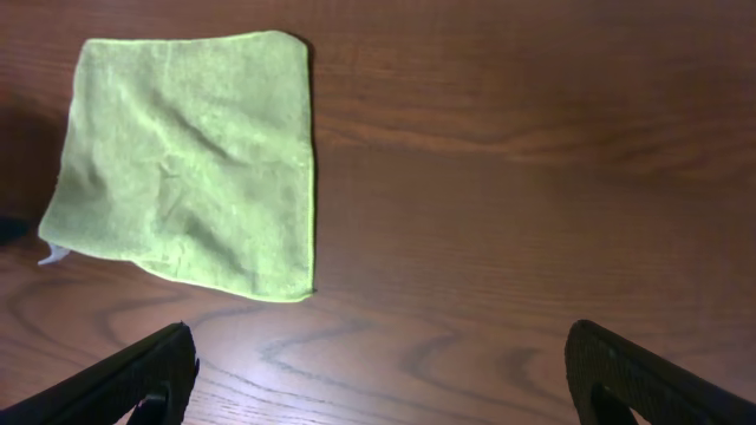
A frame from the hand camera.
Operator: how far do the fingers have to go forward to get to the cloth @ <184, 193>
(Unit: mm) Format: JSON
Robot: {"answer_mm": 315}
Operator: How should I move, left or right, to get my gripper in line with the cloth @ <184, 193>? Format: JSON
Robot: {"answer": "left"}
